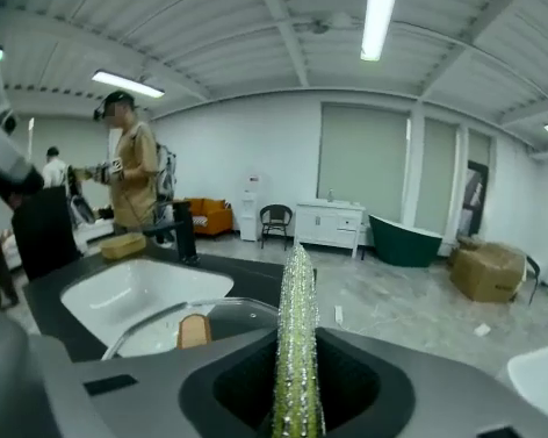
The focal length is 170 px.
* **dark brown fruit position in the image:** Not in this picture.
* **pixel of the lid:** (148, 324)
